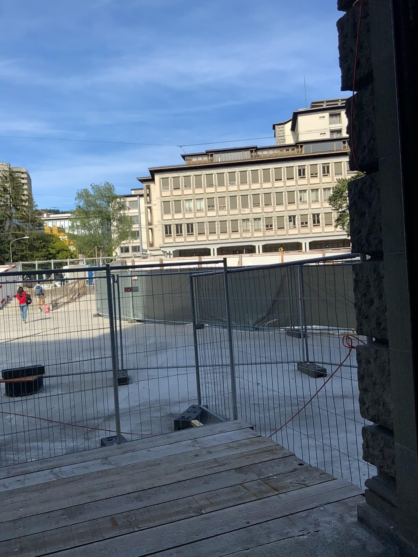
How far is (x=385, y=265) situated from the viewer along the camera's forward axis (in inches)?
97.1

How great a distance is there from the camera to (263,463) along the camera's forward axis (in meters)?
3.86

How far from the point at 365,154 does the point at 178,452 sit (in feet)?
9.83

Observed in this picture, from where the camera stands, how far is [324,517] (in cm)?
293

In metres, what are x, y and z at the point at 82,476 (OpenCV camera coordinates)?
(-1.02, 1.66, 3.78)

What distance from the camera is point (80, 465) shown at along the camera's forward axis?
4008mm

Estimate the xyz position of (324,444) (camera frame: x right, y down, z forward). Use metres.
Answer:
(1.20, 1.77, 4.79)

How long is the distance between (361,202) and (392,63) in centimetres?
81

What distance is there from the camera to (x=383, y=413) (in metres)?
2.64

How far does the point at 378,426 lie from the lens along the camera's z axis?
269 cm

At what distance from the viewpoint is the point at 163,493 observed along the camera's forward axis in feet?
11.1

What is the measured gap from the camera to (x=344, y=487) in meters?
3.30

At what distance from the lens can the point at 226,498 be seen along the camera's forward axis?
3264 millimetres

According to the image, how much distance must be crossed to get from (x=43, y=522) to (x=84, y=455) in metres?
1.18

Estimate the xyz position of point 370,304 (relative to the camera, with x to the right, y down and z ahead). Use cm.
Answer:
(93, 18, 267)
